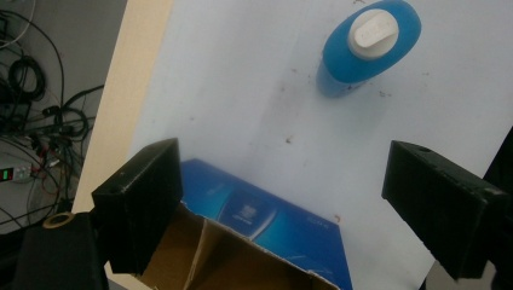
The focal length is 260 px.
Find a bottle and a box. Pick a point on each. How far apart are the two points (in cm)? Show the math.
Bottle: pixel (362, 51), depth ~ 18.6 cm
Box: pixel (260, 227), depth ~ 28.5 cm
Offset across the image ~ 17.2 cm
Depth offset = 28.5 - 18.6 = 9.9 cm
Straight-line distance = sqrt(offset across the image**2 + depth offset**2) = sqrt(17.2**2 + 9.9**2) = 19.8 cm
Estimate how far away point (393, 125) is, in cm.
36.0
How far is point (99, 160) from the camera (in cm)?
48.4
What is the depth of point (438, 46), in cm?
33.9
